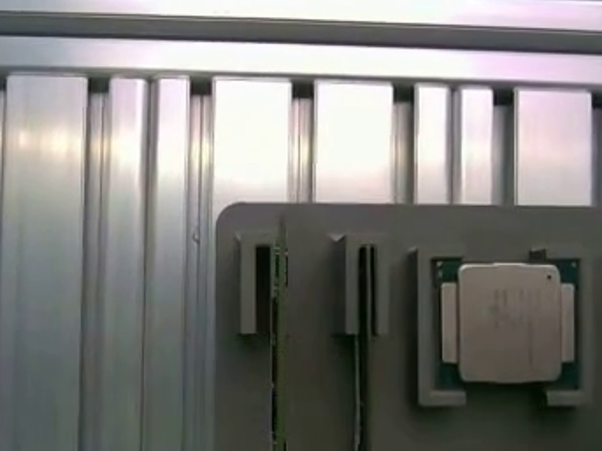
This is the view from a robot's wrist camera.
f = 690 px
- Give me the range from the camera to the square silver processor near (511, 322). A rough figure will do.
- 0.25 meters
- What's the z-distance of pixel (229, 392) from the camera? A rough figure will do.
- 0.25 meters
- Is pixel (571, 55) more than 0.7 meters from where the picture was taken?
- No
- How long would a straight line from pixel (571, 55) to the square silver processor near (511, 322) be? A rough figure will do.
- 0.12 meters
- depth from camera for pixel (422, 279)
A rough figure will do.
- 0.25 meters
